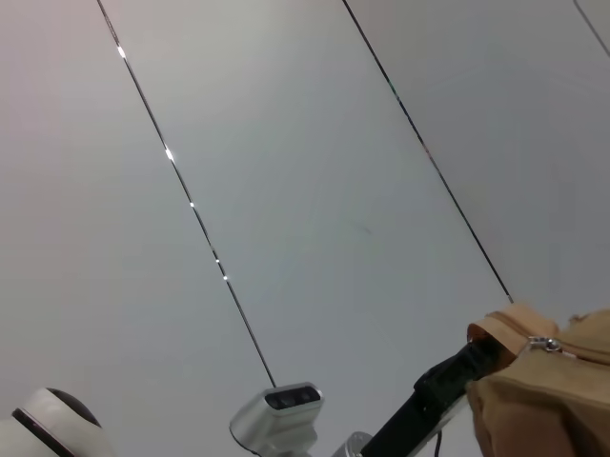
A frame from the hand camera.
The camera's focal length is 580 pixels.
So how far away from us is pixel (329, 208) in this picture, in centimetres? Reply in plain English.
The camera is 94 cm from pixel (329, 208).
Is pixel (31, 283) more in the foreground than pixel (580, 32)? Write 1 for yes and 0 for no.
0
distance pixel (31, 283) and pixel (329, 208)
I need it in centimetres. Reply in plain English.
The distance is about 46 cm.
Pixel (362, 384) further away than pixel (266, 31)? Write 1 for yes and 0 for no.
0
Where along the depth axis is pixel (86, 132), counting from the camera, in centimetres? Reply in plain English.
It's 91 cm away.
dist pixel (266, 31) to pixel (362, 384), in centimetres? Reply in plain English.
61 cm
If you stretched a string from pixel (86, 132) straight to pixel (565, 268), how long would it be, in centimetres? Reply in plain English.
I get 74 cm.
How far back from the lens is pixel (565, 268), in centimetres? Reply in plain English.
I'd estimate 80 cm.
